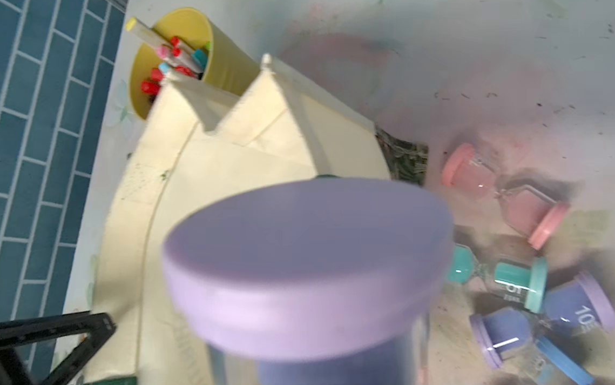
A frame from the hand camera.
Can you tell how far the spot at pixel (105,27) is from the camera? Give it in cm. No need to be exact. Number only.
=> 74
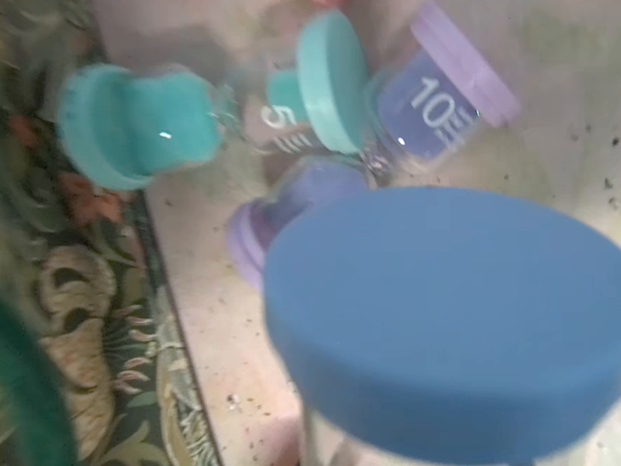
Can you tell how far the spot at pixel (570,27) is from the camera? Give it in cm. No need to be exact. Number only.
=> 14
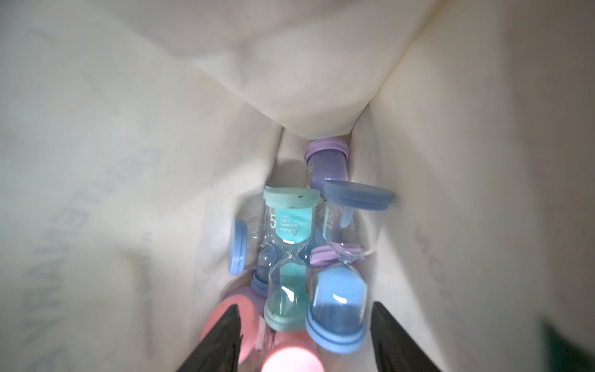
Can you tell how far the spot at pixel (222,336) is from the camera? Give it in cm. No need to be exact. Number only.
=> 7
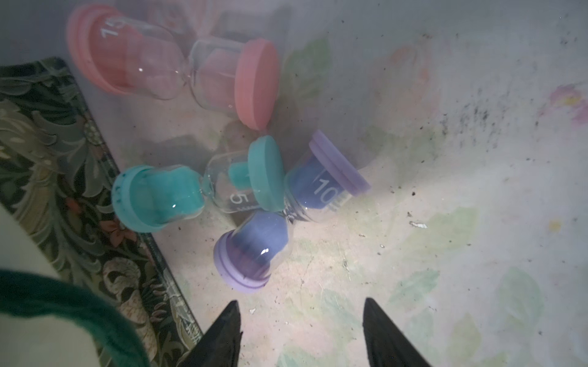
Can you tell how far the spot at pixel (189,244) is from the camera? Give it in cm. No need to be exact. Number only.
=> 18
